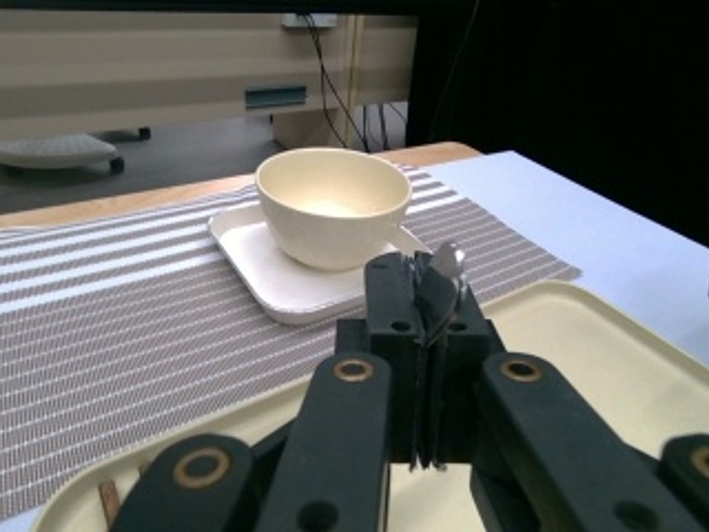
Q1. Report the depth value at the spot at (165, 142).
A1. Around 2.07m

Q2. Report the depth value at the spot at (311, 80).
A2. Around 1.55m

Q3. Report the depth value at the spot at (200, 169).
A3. Around 1.90m

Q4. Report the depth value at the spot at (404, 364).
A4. Around 0.08m

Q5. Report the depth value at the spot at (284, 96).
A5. Around 1.54m

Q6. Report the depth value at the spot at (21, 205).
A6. Around 1.57m

